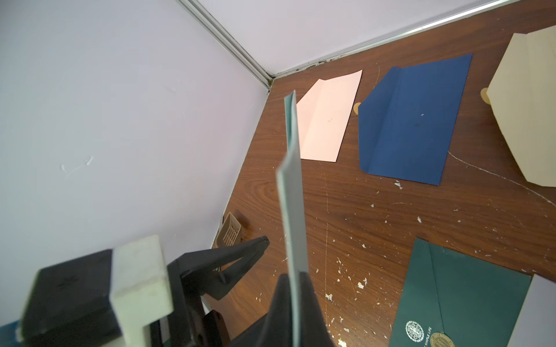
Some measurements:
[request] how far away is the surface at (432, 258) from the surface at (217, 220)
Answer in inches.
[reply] 24.3 inches.
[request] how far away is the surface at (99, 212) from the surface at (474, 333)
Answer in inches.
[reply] 29.2 inches.
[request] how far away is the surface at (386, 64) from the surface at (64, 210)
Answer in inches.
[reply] 31.9 inches.
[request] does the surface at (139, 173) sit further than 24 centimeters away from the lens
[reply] Yes.
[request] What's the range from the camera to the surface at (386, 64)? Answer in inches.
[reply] 17.9 inches.
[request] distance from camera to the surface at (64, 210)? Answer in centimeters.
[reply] 44.2 centimeters.
